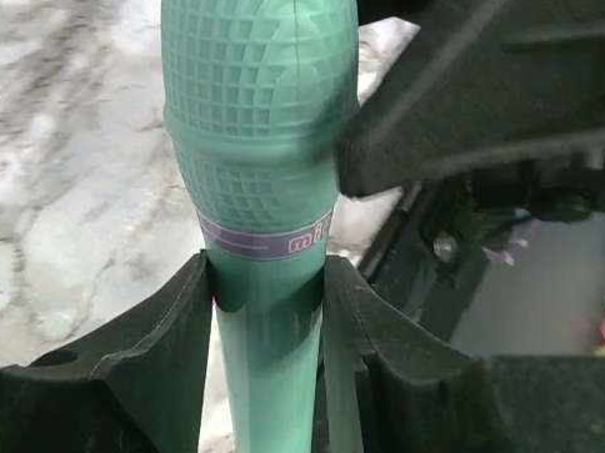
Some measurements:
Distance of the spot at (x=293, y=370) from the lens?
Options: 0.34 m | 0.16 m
0.16 m
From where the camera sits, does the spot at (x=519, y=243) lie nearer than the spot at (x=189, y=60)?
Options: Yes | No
No
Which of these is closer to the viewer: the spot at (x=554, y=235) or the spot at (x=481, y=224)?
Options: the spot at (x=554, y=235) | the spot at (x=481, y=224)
the spot at (x=481, y=224)
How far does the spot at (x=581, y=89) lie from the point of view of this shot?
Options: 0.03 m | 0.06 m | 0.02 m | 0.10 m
0.10 m
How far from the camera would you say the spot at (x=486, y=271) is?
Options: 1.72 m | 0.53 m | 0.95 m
0.53 m
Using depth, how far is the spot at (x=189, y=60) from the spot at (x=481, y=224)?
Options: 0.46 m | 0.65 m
0.46 m
